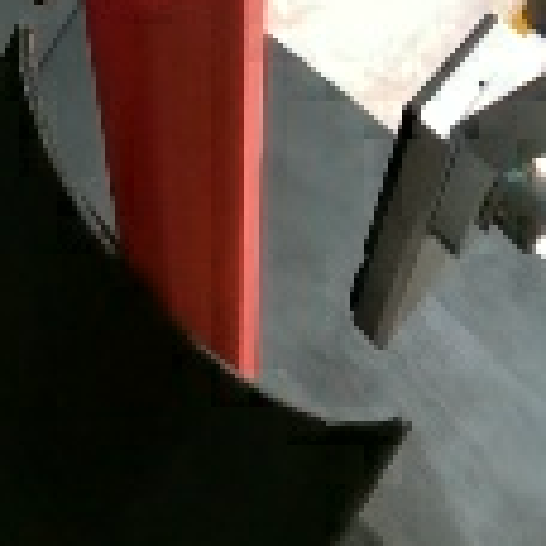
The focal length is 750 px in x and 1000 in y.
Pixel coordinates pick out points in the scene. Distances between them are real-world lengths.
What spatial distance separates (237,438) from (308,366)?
25.9 cm

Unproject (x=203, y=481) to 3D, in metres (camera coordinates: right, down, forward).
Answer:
(-0.014, 0.031, 0.150)

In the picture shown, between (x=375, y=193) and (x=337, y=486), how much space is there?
1.171 ft

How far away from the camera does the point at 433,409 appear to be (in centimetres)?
40.4

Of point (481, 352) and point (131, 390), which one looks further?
point (481, 352)

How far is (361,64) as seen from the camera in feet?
2.079

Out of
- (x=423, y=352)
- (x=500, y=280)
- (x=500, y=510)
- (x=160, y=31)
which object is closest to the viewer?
(x=160, y=31)

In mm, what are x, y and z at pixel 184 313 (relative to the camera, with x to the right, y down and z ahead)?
(-20, 7, 165)

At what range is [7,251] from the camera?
0.175m

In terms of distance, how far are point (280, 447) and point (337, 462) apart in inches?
0.44

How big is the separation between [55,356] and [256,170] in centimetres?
5.6

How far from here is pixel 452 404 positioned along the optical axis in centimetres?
40.8

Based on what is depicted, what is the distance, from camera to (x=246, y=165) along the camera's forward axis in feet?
0.475

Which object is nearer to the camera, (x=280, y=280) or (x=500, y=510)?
(x=500, y=510)

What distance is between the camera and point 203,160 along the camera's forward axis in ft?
0.451

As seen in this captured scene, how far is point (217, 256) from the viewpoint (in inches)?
6.16

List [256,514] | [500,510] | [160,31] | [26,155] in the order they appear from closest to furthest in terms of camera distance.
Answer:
[160,31]
[256,514]
[26,155]
[500,510]

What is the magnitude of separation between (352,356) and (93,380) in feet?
0.868

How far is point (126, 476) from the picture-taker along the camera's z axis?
15.6 centimetres

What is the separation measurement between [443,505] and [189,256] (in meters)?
0.256

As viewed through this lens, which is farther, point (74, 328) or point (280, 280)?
point (280, 280)

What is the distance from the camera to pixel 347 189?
48.5 cm

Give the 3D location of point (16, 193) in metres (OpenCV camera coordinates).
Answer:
(-0.062, -0.014, 0.176)
